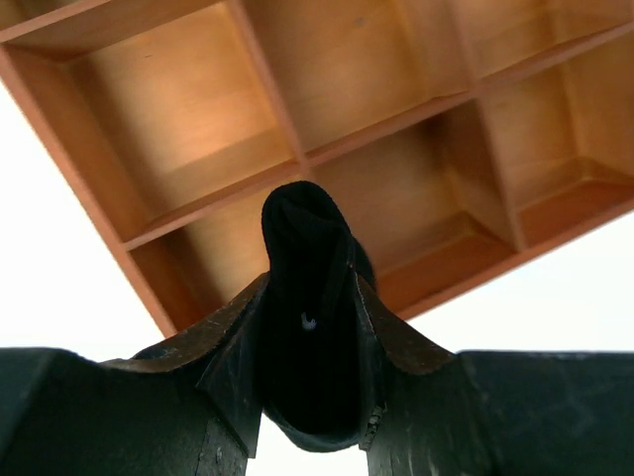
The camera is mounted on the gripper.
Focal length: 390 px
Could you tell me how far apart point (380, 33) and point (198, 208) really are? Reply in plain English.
Taking depth into account, point (380, 33) and point (198, 208) are 5.1 inches apart.
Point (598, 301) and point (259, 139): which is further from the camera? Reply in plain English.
Of point (598, 301) and point (259, 139), the one sitting further away is point (598, 301).
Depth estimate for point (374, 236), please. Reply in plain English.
The depth at point (374, 236) is 9.0 inches.
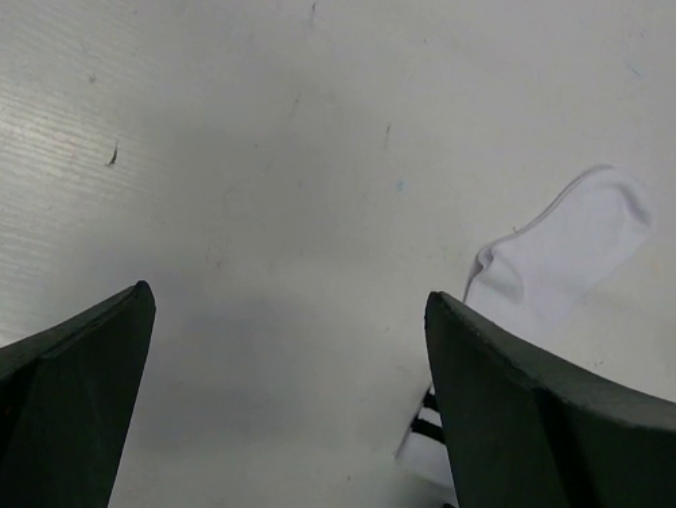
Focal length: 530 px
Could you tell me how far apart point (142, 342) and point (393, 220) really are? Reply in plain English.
Taking depth into account, point (142, 342) and point (393, 220) are 9.0 inches apart.
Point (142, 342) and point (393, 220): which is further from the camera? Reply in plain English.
Of point (142, 342) and point (393, 220), the one sitting further away is point (393, 220).
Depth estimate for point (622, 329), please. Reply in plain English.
The depth at point (622, 329) is 17.8 inches.
